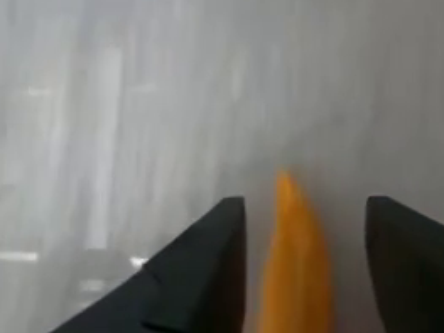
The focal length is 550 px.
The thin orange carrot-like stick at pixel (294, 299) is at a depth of 11 cm.
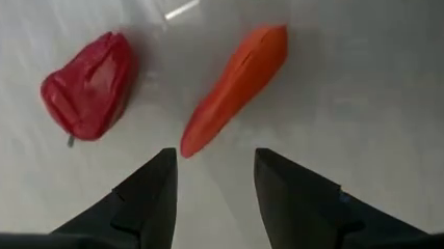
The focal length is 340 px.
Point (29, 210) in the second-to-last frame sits 12 cm from the camera.
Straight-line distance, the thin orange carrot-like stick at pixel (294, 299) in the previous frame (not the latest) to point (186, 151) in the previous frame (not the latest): 4 cm.
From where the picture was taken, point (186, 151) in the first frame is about 12 cm away.
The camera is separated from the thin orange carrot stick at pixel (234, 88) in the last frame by 12 cm.
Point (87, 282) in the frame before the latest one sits 12 cm from the camera.
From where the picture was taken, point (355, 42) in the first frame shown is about 13 cm away.
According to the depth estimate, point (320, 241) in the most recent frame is 7 cm from the camera.
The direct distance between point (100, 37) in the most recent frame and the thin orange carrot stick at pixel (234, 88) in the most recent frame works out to 5 cm.
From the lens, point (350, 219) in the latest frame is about 7 cm away.
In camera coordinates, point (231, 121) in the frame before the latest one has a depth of 12 cm.
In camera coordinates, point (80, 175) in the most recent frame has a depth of 14 cm.
